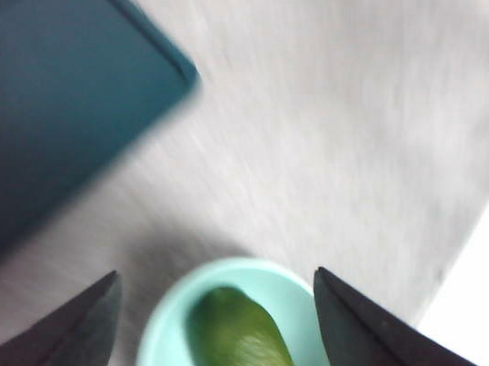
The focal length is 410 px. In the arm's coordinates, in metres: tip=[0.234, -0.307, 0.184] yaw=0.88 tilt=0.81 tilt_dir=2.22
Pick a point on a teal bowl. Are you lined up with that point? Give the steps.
Teal bowl: pixel (160, 346)
Where the gripper would land if lowered straight down: (166, 328)
Error right in the image ≈ -0.003 m
Error up in the image ≈ -0.010 m
Image right, in the arm's axes = (cos(yaw), sin(yaw)) = (cos(0.88), sin(0.88)) = (0.637, 0.771)
Image up, in the arm's axes = (-sin(yaw), cos(yaw)) = (-0.771, 0.637)
Move = error right · image right + error up · image up = -0.003 · (0.637, 0.771) + (-0.010) · (-0.771, 0.637) = (0.006, -0.009) m
Target = tip + move = (0.234, -0.307) + (0.006, -0.009) = (0.240, -0.316) m
Distance to move = √(0.006² + (-0.009)²) = 0.011 m
Lined up (within 0.02 m)? 0.011 < 0.02, so yes
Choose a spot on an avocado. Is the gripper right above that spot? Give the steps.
Avocado: pixel (243, 350)
Where the gripper would land if lowered straight down: (166, 328)
Error right in the image ≈ 0.038 m
Error up in the image ≈ -0.014 m
Image right, in the arm's axes = (cos(yaw), sin(yaw)) = (cos(0.88), sin(0.88)) = (0.637, 0.771)
Image up, in the arm's axes = (-sin(yaw), cos(yaw)) = (-0.771, 0.637)
Move = error right · image right + error up · image up = 0.038 · (0.637, 0.771) + (-0.014) · (-0.771, 0.637) = (0.035, 0.020) m
Target = tip + move = (0.234, -0.307) + (0.035, 0.020) = (0.269, -0.287) m
Distance to move = √(0.035² + 0.020²) = 0.040 m
Lined up (within 0.02 m)? 0.040 ≥ 0.02, so no
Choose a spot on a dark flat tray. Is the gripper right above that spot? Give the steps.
Dark flat tray: pixel (22, 118)
Where the gripper would land if lowered straight down: (166, 328)
Error right in the image ≈ -0.106 m
Error up in the image ≈ 0.134 m
Image right, in the arm's axes = (cos(yaw), sin(yaw)) = (cos(0.88), sin(0.88)) = (0.637, 0.771)
Image up, in the arm's axes = (-sin(yaw), cos(yaw)) = (-0.771, 0.637)
Move = error right · image right + error up · image up = -0.106 · (0.637, 0.771) + 0.134 · (-0.771, 0.637) = (-0.171, 0.004) m
Target = tip + move = (0.234, -0.307) + (-0.171, 0.004) = (0.063, -0.303) m
Distance to move = √((-0.171)² + 0.004²) = 0.171 m
Lined up (within 0.02 m)? 0.171 ≥ 0.02, so no
